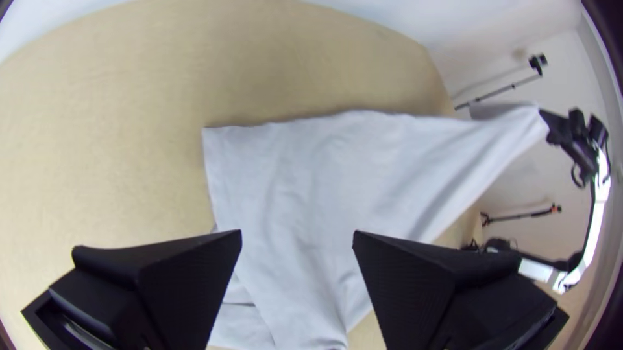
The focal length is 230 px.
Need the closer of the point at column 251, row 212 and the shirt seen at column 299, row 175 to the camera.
The point at column 251, row 212.
